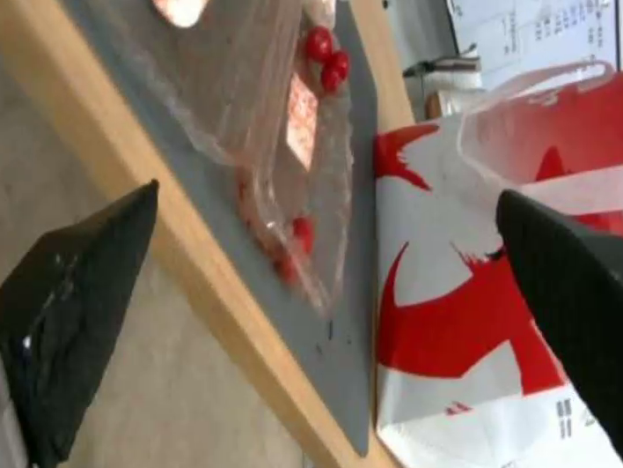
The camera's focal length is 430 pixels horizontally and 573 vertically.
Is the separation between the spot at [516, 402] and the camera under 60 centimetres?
Yes.
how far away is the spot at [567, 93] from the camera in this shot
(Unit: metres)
0.374 metres.
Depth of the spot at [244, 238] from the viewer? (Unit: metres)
0.240 metres.
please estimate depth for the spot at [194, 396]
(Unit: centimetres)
125.1 centimetres.
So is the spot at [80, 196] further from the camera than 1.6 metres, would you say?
No.
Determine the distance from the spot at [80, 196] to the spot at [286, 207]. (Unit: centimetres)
89.7 centimetres.
